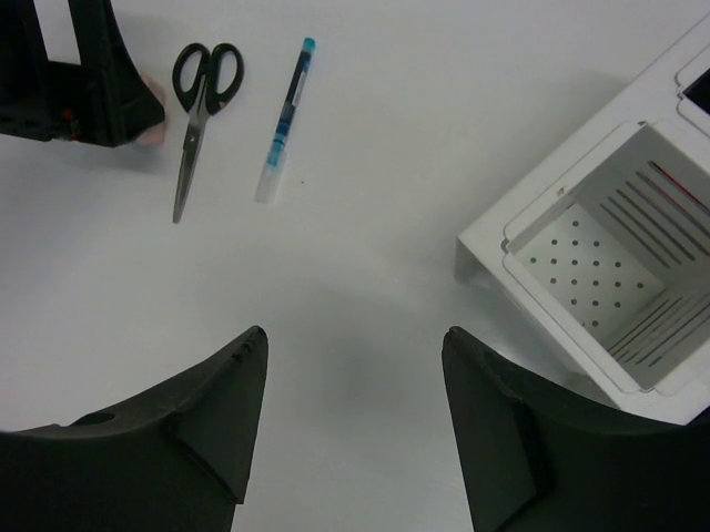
Q: What is the forward (approach-axis) distance from the jaw tips to the pen at (285, 122)? No need to be exact. Use a full sentence.
A: Measured along the approach axis, the fingertips are short of the pen at (285, 122) by 233 millimetres.
Q: how far the white box at (521, 222) from gripper fingers
No need to be exact. Use a full sentence.
A: The distance separating the white box at (521, 222) from the fingertips is 83 millimetres.
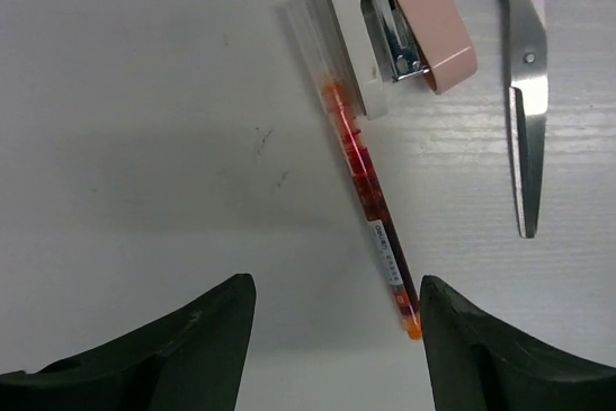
Q: What is the forward (approach-axis) distance from the jaw tips to the pink-and-white stapler at (400, 26)? No need to be exact. Use a full sentence.
A: Measured along the approach axis, the fingertips are short of the pink-and-white stapler at (400, 26) by 62 millimetres.
Q: how far the orange-red pen at (366, 178) from gripper fingers
No need to be exact. Use a full sentence.
A: The distance separating the orange-red pen at (366, 178) from the fingertips is 44 millimetres.
